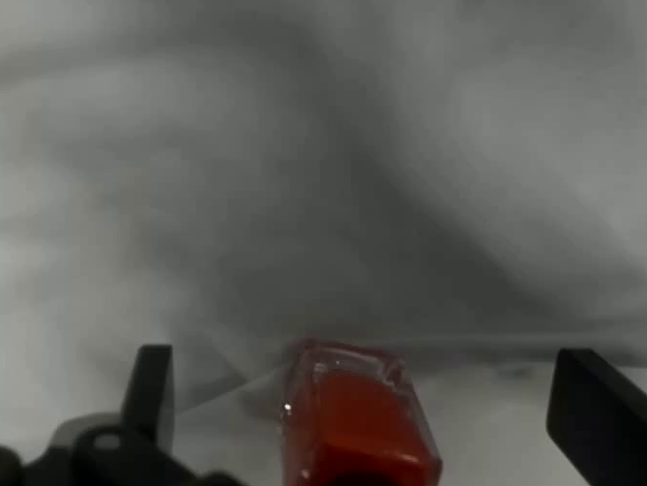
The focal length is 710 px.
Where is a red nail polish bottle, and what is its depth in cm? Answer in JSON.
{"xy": [363, 463], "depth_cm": 14.3}
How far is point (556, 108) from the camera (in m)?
0.16
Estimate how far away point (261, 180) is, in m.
0.17
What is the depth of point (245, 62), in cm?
16.0
